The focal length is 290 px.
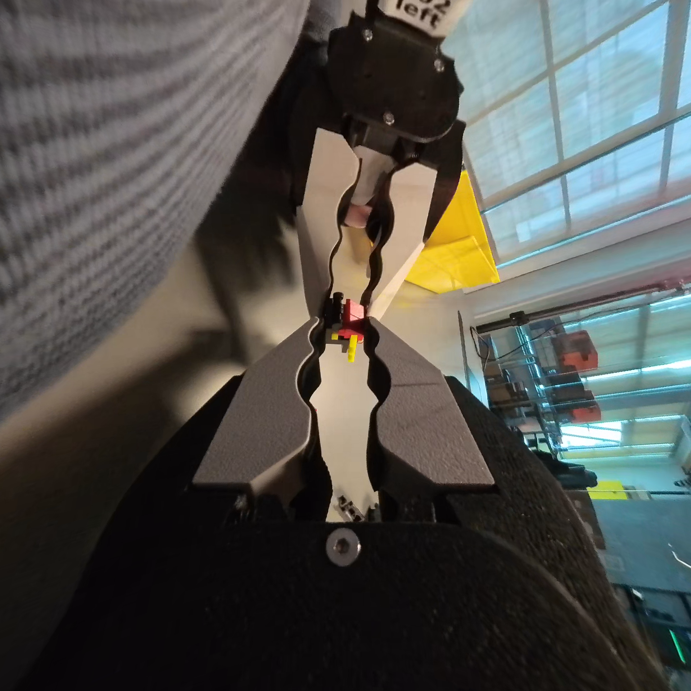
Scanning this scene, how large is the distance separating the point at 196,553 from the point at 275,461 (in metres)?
0.022

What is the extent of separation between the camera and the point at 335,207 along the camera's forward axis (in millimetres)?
148

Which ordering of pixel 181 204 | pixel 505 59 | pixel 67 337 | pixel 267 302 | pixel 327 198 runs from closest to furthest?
pixel 67 337 → pixel 181 204 → pixel 327 198 → pixel 267 302 → pixel 505 59

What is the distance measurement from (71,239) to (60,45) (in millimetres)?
23

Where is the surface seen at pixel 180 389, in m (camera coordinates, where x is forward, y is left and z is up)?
(0.120, 0.068, -0.018)

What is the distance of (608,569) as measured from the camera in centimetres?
387.6

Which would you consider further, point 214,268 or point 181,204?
point 214,268

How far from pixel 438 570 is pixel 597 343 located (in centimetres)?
539.3

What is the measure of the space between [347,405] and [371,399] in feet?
0.120

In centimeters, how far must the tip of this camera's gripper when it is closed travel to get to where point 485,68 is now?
294.1

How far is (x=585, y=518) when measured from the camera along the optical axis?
303.4 cm

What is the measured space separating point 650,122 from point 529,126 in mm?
861

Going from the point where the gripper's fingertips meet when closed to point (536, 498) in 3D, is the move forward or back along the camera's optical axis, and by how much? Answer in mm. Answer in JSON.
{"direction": "back", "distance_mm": 92}

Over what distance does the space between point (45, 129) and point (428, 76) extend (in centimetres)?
18.3

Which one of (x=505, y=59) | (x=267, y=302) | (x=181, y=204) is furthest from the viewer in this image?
(x=505, y=59)

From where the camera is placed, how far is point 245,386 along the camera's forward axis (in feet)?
0.299

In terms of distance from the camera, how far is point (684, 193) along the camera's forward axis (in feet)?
8.334

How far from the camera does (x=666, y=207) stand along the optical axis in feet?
8.441

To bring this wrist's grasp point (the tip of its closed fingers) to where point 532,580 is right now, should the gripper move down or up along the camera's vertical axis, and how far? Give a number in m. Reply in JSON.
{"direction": "down", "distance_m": 0.051}

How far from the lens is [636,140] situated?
2279mm

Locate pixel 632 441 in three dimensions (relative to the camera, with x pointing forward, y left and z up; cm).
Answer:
(470.4, -465.1, -155.6)

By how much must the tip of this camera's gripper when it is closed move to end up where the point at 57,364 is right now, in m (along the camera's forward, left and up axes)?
(-0.086, 0.066, -0.018)

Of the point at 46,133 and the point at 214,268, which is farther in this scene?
the point at 214,268

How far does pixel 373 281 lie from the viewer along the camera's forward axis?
15.6cm

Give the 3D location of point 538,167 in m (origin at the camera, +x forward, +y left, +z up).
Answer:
(2.534, -1.684, 1.559)

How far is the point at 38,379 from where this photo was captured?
68 mm

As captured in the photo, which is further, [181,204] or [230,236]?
[230,236]
